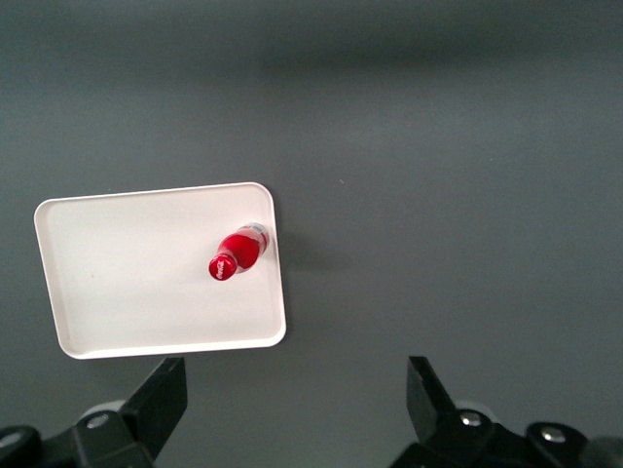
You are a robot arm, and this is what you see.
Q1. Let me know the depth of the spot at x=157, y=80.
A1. About 559 millimetres.

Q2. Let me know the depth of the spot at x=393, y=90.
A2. About 561 millimetres.

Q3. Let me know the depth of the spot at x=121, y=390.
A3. About 641 millimetres.

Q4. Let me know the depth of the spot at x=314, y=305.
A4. About 615 millimetres.

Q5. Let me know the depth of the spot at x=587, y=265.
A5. About 603 millimetres.

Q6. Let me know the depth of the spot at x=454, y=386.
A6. About 638 millimetres.

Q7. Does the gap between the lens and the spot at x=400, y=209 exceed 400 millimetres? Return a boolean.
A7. True

